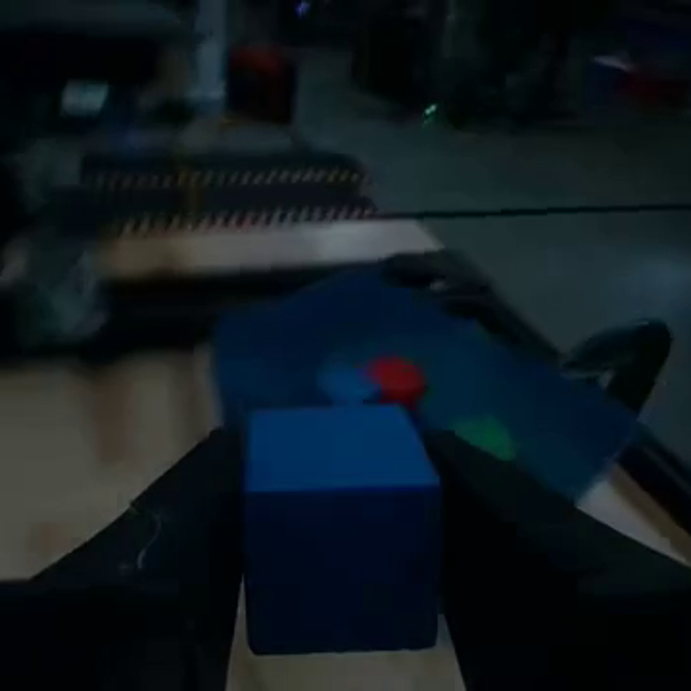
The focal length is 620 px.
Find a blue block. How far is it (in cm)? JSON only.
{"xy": [340, 476], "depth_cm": 8.5}
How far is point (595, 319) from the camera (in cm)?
219.1
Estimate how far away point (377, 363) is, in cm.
37.4
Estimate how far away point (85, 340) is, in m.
0.39
